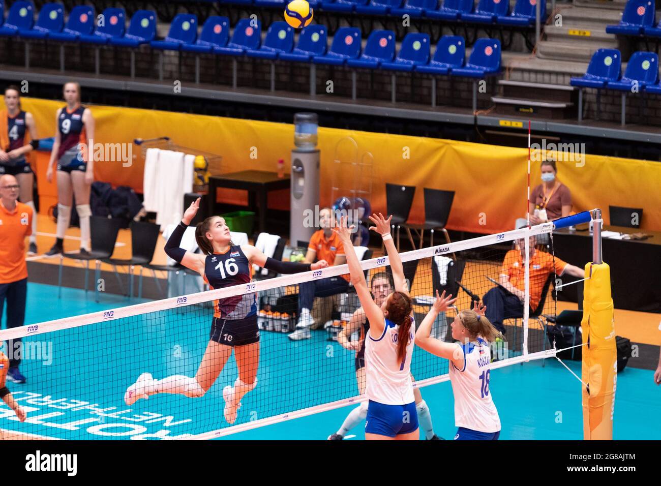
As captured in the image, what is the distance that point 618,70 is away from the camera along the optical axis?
16812 millimetres

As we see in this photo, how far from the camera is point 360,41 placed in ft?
62.2

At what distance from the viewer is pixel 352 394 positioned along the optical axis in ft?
35.8

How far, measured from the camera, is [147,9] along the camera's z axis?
22781 mm

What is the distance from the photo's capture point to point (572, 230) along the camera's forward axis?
1406cm

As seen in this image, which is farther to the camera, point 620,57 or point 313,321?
point 620,57

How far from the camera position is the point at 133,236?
1451 cm

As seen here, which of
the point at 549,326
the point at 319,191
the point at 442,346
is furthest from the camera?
the point at 319,191

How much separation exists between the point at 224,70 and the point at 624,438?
13237mm

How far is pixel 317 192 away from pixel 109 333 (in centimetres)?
445

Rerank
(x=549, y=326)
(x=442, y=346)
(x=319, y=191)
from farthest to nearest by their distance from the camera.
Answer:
(x=319, y=191) > (x=549, y=326) > (x=442, y=346)

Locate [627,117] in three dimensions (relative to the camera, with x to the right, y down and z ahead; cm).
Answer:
(492, -209, 1775)

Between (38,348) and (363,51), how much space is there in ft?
29.1

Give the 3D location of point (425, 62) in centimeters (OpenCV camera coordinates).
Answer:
(163, -309, 1834)

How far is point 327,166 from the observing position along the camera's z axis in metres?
17.0

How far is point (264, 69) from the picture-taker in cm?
2070

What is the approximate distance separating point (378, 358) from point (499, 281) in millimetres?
4332

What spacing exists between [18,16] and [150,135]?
584cm

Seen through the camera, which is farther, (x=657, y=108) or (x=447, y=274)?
(x=657, y=108)

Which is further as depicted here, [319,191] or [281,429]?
[319,191]

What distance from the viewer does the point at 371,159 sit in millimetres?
16672

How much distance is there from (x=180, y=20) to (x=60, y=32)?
2784 millimetres

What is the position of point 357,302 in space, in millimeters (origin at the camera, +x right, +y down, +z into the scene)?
(326, 716, 12820)
